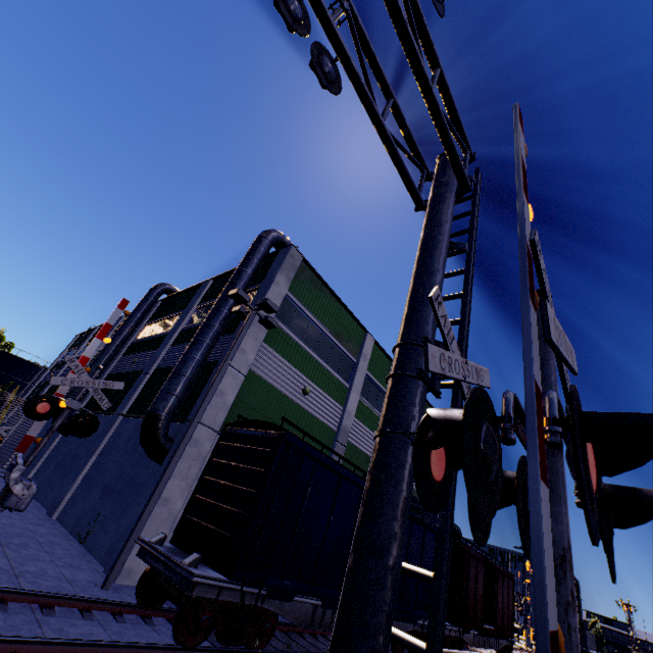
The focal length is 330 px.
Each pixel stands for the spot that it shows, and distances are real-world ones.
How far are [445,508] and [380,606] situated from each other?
3.31ft

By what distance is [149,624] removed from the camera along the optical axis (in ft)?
25.1

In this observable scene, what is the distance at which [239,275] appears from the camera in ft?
51.8

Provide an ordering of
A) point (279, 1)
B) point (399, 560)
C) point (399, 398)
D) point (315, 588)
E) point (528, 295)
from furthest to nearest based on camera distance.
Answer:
1. point (315, 588)
2. point (279, 1)
3. point (399, 398)
4. point (399, 560)
5. point (528, 295)

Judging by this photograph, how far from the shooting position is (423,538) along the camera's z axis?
14.0 m

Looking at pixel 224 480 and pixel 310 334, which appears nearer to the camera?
pixel 224 480

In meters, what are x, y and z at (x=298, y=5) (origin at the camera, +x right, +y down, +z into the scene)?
(-0.37, -4.25, 4.32)

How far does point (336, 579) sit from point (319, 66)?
40.2ft

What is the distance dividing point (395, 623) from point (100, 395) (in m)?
13.1

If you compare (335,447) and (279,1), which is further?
(335,447)

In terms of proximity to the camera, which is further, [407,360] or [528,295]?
[407,360]

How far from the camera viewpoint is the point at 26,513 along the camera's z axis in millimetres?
13789

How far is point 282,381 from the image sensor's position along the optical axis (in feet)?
52.1

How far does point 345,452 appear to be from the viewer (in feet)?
61.7

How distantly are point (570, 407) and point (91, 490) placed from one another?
60.9ft

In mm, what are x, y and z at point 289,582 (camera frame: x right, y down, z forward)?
(-951, 6525, 8336)

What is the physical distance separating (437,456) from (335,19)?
5.33 meters

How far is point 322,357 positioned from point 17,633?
14422 mm

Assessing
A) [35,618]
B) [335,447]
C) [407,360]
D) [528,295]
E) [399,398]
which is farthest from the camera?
[335,447]

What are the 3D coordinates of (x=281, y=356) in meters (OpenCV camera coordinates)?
(-2.23, 1.48, 16.03)

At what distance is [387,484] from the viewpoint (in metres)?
2.92

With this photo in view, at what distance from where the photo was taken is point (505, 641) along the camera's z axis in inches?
808

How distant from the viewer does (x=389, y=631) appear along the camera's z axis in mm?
2449
